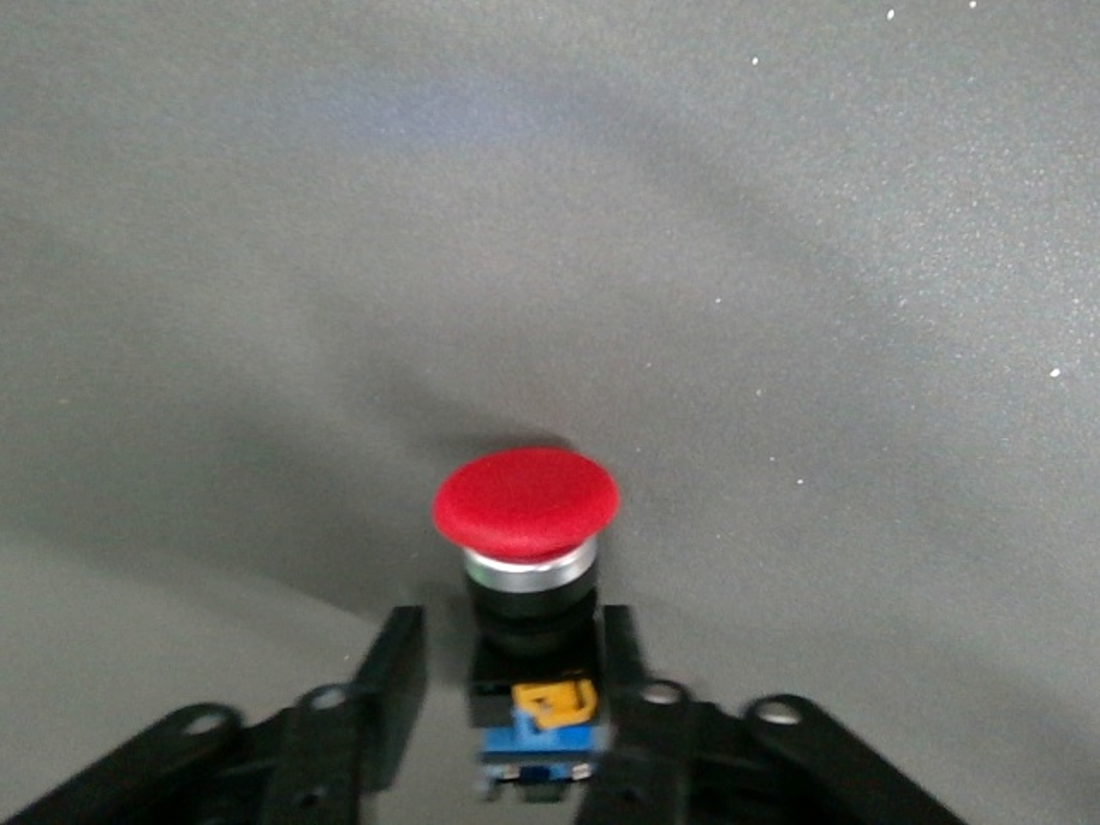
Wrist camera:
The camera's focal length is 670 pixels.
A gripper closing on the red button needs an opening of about 3.8 cm.
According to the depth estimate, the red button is 13.4 cm from the camera.
